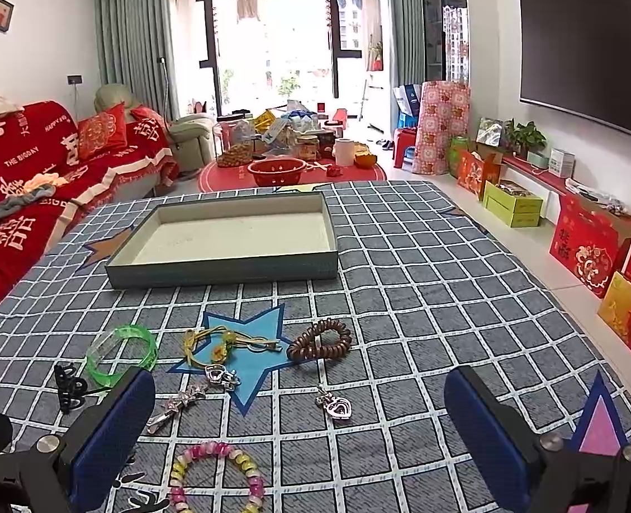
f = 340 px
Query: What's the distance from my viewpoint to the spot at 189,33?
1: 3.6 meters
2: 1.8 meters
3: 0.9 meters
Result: 1
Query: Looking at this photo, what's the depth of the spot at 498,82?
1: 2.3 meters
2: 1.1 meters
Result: 1
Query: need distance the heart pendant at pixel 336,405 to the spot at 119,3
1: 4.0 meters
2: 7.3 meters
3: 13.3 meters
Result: 1
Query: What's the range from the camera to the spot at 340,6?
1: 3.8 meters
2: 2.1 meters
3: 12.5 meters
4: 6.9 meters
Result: 1
